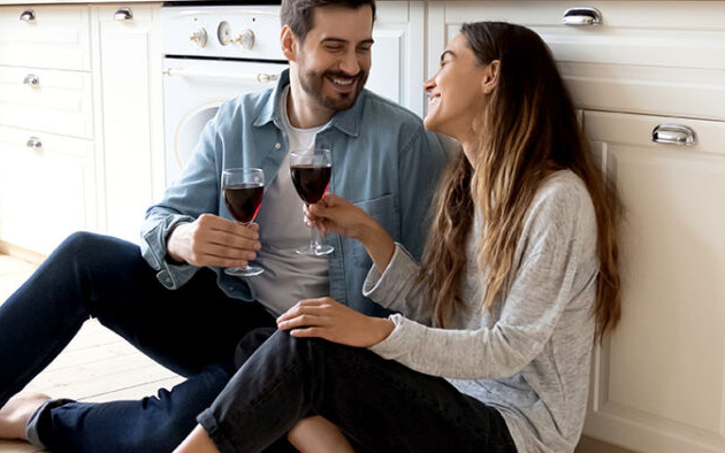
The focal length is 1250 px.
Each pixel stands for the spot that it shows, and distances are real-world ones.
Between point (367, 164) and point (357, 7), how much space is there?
0.28 metres

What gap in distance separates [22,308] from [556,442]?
0.93 meters

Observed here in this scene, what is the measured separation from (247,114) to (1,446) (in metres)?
0.79

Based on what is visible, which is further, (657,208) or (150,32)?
(150,32)

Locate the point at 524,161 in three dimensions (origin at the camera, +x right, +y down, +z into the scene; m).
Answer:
(0.26, -0.10, 2.01)

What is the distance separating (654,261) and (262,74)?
45.0 inches

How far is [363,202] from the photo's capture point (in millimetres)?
2216

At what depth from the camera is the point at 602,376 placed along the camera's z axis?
219cm

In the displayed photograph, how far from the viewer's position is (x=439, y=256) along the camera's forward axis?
212cm

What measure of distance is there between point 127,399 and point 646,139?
116 centimetres

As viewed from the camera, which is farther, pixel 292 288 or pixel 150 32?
pixel 150 32

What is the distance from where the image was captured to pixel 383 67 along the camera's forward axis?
2.55 meters

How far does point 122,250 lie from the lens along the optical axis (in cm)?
220

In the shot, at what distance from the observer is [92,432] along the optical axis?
2.24 m

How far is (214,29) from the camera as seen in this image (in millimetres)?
3031

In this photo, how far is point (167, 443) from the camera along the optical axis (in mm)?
2129

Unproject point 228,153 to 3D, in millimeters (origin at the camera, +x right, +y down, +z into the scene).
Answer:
(-249, -136, 2315)

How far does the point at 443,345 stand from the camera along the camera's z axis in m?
1.89

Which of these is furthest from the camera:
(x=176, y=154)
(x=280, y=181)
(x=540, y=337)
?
(x=176, y=154)

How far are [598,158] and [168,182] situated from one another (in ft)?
5.04

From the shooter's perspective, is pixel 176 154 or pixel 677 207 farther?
pixel 176 154

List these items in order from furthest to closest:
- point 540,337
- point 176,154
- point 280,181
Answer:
point 176,154 > point 280,181 > point 540,337

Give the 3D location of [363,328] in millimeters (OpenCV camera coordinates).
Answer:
(1, 150, 1837)
